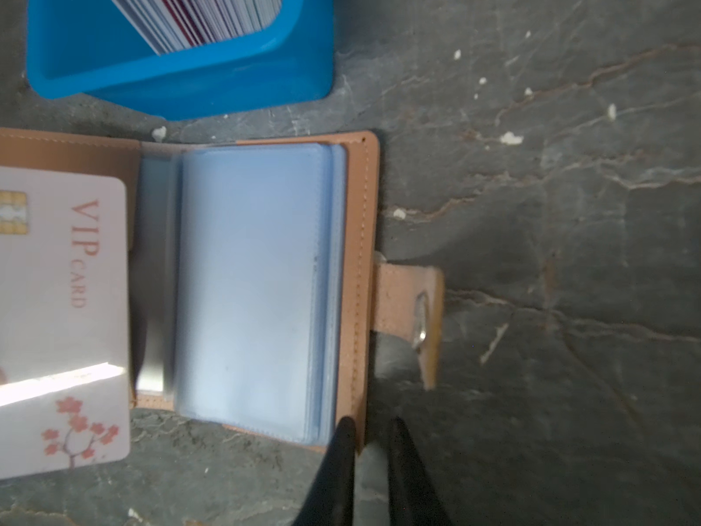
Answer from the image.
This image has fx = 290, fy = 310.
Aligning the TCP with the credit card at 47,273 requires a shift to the left.
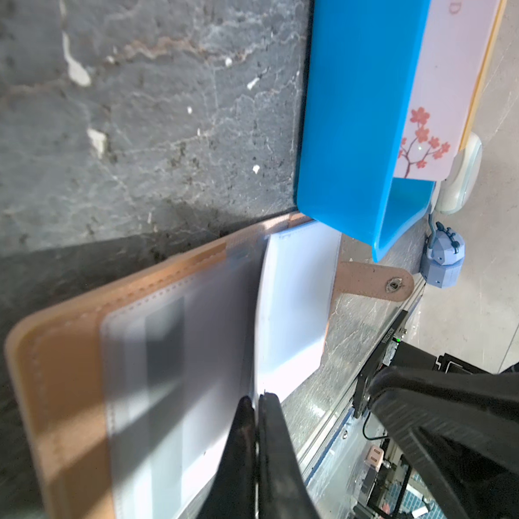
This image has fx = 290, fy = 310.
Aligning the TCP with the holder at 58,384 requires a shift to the left.
